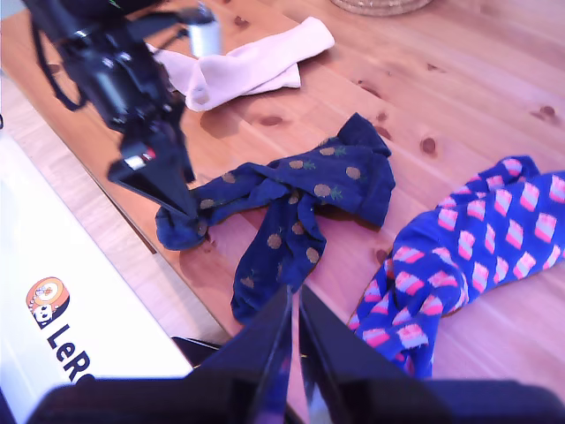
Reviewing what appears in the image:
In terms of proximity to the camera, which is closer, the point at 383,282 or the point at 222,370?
the point at 222,370

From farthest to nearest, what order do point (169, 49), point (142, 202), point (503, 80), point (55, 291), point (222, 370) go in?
point (169, 49) > point (503, 80) > point (142, 202) > point (55, 291) > point (222, 370)

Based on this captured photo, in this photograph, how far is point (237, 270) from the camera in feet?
1.198

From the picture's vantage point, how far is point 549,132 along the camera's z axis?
0.447 m

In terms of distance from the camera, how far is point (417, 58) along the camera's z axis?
534 mm

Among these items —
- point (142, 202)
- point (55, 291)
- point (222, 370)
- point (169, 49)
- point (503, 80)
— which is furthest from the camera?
point (169, 49)

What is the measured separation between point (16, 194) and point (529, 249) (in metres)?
0.516

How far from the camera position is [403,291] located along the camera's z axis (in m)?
0.293

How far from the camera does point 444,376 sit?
1.050ft

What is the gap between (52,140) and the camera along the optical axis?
51.4 cm

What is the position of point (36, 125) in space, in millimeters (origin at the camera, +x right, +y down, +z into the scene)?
(-334, -117, 532)

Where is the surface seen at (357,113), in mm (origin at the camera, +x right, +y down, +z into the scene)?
(79, -115, 455)

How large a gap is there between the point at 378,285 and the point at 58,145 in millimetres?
432

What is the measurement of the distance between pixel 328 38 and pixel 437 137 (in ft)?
0.665

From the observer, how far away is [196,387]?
5.6 centimetres

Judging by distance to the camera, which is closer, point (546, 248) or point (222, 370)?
point (222, 370)

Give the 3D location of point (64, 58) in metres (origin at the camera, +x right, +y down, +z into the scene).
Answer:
(-0.155, -0.108, 0.278)

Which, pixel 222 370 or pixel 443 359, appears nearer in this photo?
pixel 222 370

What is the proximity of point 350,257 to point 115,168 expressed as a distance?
0.723ft

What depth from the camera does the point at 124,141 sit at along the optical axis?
273 millimetres

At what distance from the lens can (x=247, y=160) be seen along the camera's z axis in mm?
461

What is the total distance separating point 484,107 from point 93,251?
46.3 centimetres

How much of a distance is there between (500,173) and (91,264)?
40.8cm
